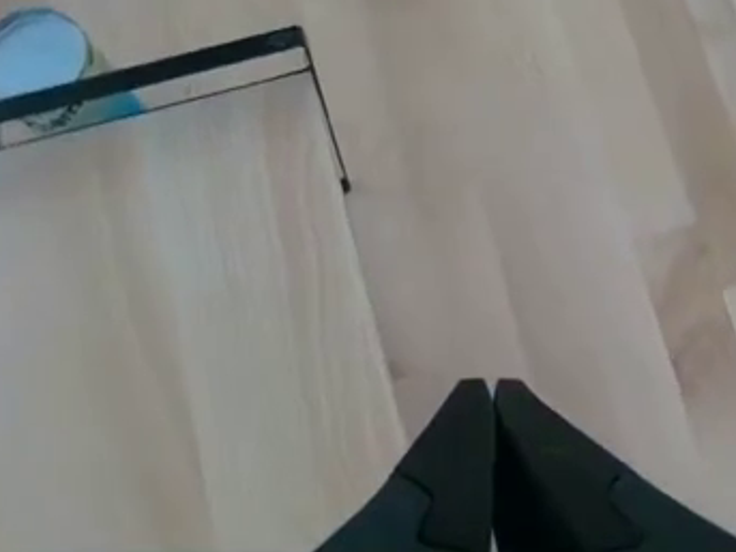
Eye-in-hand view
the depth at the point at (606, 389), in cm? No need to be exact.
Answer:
Looks like 44cm.
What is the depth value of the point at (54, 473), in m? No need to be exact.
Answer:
Estimated at 0.32m.
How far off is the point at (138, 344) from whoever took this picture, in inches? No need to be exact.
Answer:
Close to 13in.
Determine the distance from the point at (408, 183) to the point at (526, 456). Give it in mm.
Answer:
About 424mm apart.
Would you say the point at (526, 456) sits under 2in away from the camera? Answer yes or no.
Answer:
no
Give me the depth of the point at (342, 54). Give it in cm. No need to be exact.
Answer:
Roughly 53cm from the viewpoint.
